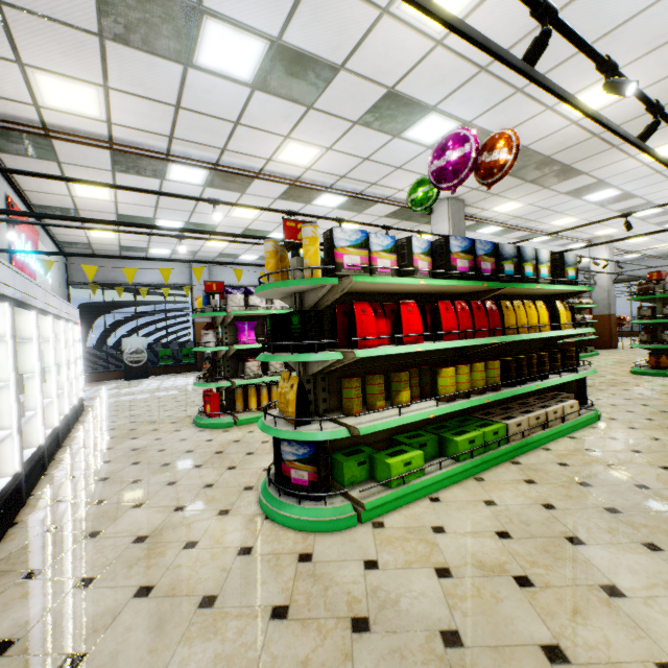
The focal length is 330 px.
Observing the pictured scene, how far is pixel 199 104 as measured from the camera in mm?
5016

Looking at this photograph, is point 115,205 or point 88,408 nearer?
point 88,408

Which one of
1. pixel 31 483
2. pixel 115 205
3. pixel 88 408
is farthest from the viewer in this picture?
pixel 115 205

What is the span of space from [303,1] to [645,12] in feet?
13.0

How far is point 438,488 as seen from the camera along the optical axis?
3055mm

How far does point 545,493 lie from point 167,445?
4.64 metres

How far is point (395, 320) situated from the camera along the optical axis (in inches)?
122

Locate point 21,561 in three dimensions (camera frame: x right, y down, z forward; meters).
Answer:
(-2.22, 1.61, 2.37)

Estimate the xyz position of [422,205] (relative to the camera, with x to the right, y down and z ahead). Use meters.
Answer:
(1.20, -1.76, 4.55)

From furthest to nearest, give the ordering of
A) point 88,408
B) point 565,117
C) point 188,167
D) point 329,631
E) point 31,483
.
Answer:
point 88,408
point 188,167
point 565,117
point 31,483
point 329,631

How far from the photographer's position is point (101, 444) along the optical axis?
197 inches

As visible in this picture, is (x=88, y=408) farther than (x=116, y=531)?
Yes

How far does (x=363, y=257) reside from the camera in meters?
2.99

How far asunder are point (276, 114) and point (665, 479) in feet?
21.8

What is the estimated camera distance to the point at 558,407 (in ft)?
14.1

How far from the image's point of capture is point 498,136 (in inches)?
146

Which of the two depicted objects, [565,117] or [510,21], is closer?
[510,21]

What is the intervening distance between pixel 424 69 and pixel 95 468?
6.70 meters

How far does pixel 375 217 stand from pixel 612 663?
1046 centimetres

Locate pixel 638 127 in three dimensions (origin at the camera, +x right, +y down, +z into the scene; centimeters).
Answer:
(573, -388, 629)

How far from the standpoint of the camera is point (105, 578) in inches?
84.6

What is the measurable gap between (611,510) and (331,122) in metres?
6.19

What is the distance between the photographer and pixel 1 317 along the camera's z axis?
3145mm
